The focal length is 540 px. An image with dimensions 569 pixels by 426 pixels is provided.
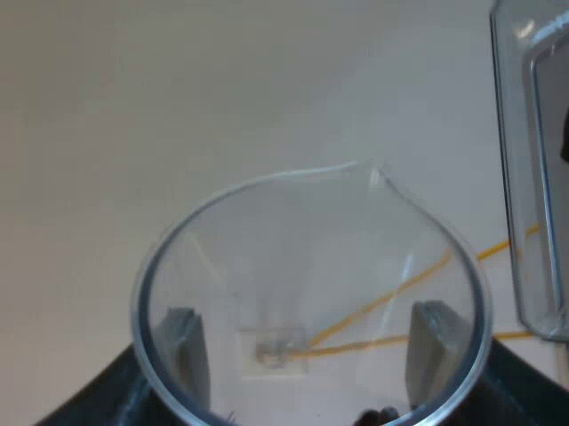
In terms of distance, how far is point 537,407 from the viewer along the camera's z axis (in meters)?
0.07

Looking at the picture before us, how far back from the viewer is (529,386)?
80mm

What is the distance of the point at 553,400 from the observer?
0.249 ft

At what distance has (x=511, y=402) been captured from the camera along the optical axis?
0.08 metres

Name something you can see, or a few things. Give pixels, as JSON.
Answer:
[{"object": "clear measuring glass", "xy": [311, 293]}]
